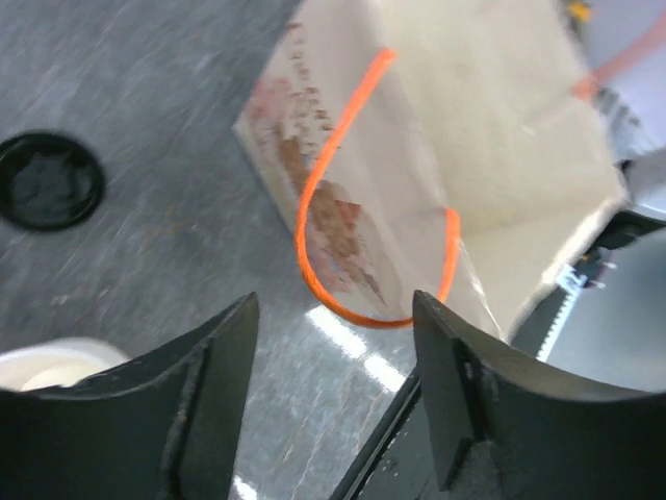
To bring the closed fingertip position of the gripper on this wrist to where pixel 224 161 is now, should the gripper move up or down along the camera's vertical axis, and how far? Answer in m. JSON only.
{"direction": "up", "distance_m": 0.112}

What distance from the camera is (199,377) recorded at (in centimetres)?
8.6

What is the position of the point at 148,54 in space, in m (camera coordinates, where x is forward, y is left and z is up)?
(0.416, 0.197, 0.203)

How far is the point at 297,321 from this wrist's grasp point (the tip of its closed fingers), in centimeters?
28.7

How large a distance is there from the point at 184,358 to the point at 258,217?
35.4 cm

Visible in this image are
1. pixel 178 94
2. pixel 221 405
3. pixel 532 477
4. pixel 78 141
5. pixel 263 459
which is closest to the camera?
pixel 532 477

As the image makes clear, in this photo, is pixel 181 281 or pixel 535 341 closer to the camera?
pixel 181 281

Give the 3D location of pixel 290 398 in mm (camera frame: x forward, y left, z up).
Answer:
(412, 49, -149)

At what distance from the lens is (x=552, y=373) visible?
78mm

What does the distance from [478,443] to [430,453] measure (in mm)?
432

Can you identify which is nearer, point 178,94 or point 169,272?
point 169,272

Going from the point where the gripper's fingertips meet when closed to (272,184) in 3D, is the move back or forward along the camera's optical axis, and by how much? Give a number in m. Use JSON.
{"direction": "forward", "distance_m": 0.260}

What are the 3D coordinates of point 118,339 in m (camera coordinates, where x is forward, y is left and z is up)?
(0.364, 0.199, -0.079)

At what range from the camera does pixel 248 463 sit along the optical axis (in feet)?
1.269

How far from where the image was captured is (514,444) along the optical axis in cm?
6.2

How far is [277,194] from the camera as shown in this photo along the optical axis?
1.354ft

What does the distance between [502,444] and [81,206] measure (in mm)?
394

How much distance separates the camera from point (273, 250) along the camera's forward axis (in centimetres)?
43.1

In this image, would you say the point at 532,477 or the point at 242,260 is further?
the point at 242,260

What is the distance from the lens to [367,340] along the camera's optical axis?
0.454 m

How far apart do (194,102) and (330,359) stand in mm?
307

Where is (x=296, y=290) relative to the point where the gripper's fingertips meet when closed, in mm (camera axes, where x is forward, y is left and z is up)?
(284, 44, -22)

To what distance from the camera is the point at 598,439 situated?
0.153 feet

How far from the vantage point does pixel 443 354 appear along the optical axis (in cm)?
10.2

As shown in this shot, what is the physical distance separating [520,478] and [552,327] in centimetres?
56.1

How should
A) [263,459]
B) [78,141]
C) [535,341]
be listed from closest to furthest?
[78,141] → [263,459] → [535,341]

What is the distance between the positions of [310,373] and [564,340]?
1.213 feet
